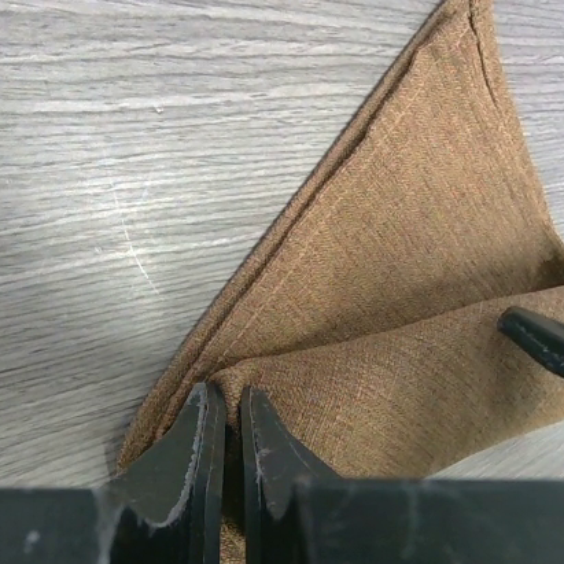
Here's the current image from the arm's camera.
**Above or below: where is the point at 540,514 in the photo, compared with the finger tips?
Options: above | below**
below

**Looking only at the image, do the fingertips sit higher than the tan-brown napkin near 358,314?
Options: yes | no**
no

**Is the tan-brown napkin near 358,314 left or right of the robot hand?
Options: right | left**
right

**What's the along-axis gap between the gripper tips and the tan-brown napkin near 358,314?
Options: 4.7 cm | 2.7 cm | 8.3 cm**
4.7 cm

